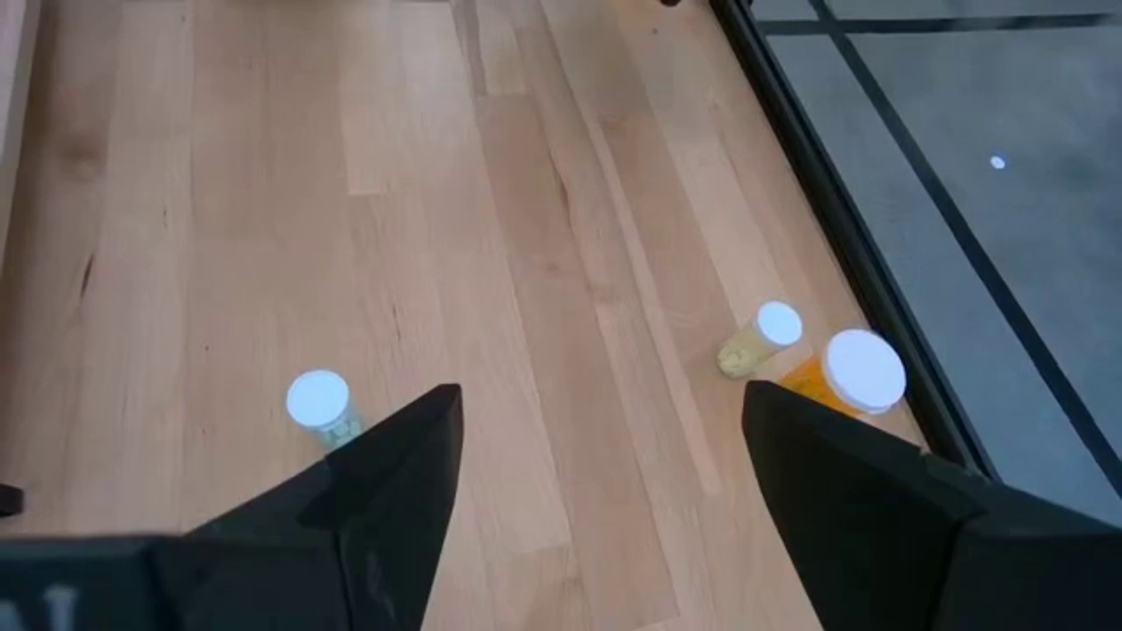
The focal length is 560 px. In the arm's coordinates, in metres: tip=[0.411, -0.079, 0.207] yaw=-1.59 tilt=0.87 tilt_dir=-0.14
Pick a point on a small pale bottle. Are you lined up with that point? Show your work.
Small pale bottle: at (321, 411)
Where the gripper would land, going straight down: (522, 545)
Error right in the image ≈ -0.098 m
Error up in the image ≈ 0.046 m
Image right, in the arm's axes = (cos(yaw), sin(yaw)) = (cos(-1.59), sin(-1.59)) = (-0.019, -1.000)
Image up, in the arm's axes = (-sin(yaw), cos(yaw)) = (1.000, -0.019)
Move = error right · image right + error up · image up = -0.098 · (-0.019, -1.000) + 0.046 · (1.000, -0.019) = (0.048, 0.097) m
Goal = tip + move = (0.411, -0.079) + (0.048, 0.097) = (0.459, 0.018) m
Distance to move = √(0.048² + 0.097²) = 0.108 m
Lined up (within 0.02 m)? 0.108 ≥ 0.02, so no
